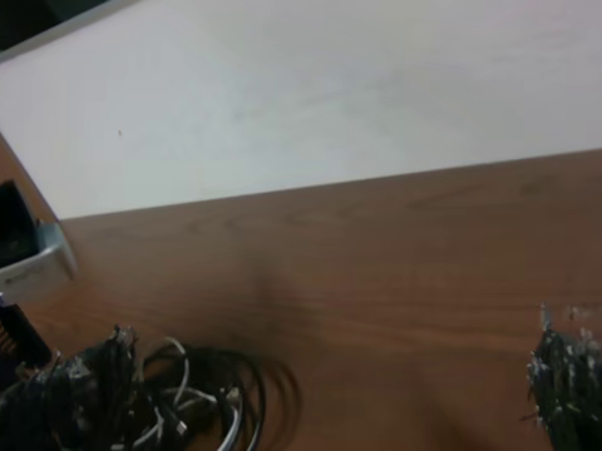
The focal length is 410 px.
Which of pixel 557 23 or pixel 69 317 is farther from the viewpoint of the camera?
pixel 69 317

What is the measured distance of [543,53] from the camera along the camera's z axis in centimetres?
47.4

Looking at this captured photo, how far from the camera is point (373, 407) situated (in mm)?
291

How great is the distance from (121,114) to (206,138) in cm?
18.9

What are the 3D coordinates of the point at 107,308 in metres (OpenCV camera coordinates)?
(-0.255, 0.110, 0.548)

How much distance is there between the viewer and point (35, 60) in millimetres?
804

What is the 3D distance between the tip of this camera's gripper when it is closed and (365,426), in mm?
216

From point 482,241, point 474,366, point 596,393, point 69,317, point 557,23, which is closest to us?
point 596,393

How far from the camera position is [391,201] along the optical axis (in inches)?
22.10

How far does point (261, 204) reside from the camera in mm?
695

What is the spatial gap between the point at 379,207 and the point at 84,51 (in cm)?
60.4

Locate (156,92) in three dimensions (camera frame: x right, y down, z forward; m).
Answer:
(-0.255, -0.236, 0.729)

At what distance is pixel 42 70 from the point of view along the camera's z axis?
0.81 meters

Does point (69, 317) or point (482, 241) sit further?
point (69, 317)

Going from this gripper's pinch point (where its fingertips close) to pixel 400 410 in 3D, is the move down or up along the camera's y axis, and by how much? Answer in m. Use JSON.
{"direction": "down", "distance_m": 0.095}

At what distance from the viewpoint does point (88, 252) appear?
2.498ft

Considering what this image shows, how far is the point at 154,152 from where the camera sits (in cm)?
80.2

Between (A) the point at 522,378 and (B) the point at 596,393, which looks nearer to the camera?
(B) the point at 596,393

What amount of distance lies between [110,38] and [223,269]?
0.47m

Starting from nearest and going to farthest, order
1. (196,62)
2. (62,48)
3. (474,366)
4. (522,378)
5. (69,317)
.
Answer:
(522,378)
(474,366)
(69,317)
(196,62)
(62,48)

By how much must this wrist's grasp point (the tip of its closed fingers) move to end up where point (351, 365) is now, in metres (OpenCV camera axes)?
(0.037, 0.080, 0.236)

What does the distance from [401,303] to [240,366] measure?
0.521 ft

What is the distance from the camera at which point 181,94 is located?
70.9 centimetres

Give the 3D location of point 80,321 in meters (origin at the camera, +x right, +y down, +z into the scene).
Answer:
(-0.285, 0.125, 0.541)

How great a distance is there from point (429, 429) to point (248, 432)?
0.13 meters

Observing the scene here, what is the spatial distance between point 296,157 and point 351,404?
45.9 centimetres

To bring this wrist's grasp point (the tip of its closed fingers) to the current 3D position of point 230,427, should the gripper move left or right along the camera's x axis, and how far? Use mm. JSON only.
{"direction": "left", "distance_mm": 57}
